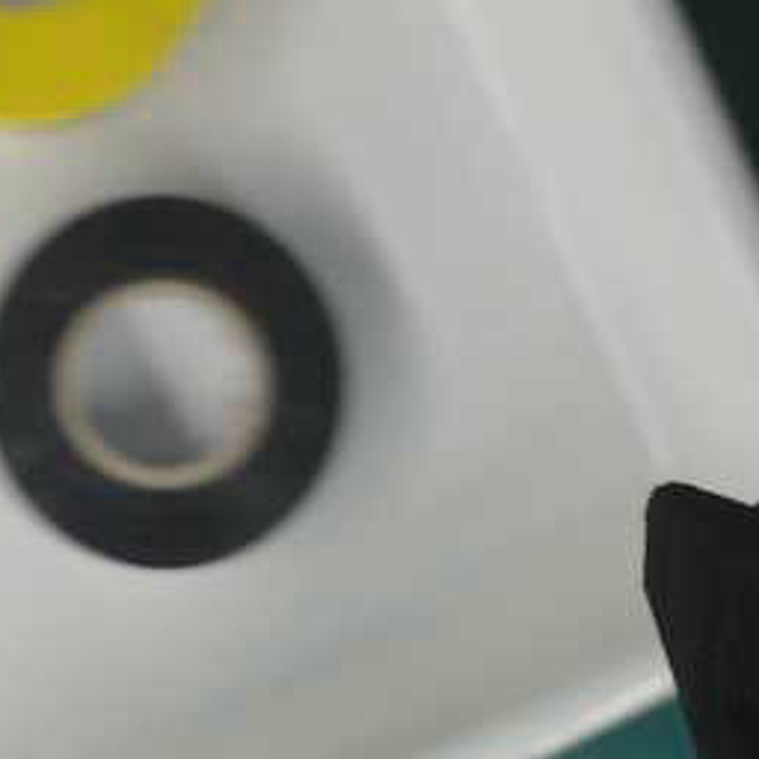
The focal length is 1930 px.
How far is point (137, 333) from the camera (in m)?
0.344
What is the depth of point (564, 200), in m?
0.361
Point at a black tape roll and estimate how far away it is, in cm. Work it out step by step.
Position in the image: (140, 241)
Edges: (35, 252), (293, 509)
Apparent span = √((293 − 35)² + (509 − 252)²) = 364 px
Actual span ≈ 6.4 cm
Depth = focal length × actual span ÷ apparent span = 1930 × 6.4 ÷ 364 = 33.9 cm
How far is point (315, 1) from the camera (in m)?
0.356
